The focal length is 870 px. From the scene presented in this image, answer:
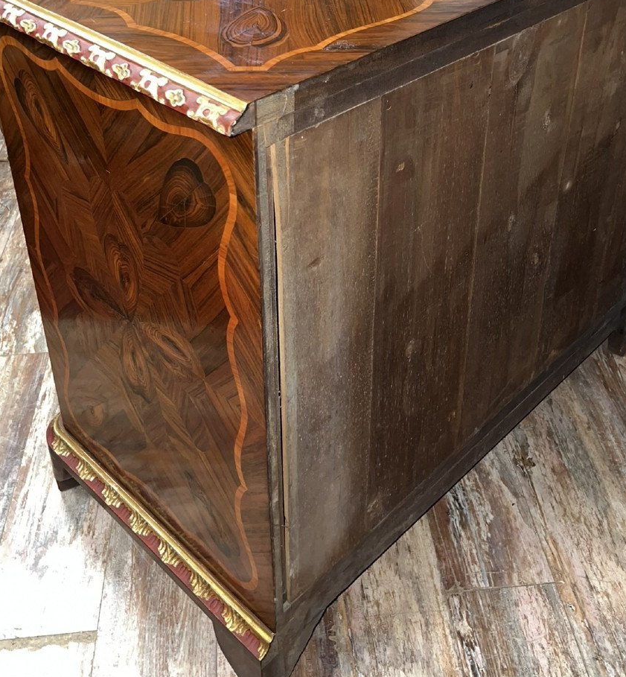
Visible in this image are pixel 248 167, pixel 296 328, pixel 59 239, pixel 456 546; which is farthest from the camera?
pixel 456 546

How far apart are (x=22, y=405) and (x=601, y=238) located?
1103 millimetres

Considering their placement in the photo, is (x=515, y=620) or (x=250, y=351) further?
(x=515, y=620)

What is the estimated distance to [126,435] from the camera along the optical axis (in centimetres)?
122

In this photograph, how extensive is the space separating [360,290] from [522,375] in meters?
0.56

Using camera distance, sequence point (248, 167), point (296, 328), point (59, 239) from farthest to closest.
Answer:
point (59, 239), point (296, 328), point (248, 167)

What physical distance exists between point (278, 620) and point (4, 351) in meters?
1.01

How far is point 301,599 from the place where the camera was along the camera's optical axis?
3.66 feet

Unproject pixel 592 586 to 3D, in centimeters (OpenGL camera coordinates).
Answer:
(43, -38, -134)

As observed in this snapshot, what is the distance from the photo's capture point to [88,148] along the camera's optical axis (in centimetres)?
96

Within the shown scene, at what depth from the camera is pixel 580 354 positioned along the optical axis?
1.55 metres

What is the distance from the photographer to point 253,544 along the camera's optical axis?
1039 mm

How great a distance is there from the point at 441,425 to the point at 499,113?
0.46 meters

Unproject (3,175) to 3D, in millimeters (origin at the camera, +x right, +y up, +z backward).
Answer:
(-881, 465, -2492)

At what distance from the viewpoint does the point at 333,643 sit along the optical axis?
50.2 inches

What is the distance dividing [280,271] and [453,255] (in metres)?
0.32

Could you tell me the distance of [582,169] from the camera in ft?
4.05

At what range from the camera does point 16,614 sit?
132 centimetres

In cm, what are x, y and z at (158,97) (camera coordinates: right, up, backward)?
(-13, 21, -75)

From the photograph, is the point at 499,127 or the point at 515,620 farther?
the point at 515,620

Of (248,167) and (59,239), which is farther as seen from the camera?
(59,239)

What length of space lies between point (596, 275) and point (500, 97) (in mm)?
576

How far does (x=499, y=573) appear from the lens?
53.5 inches
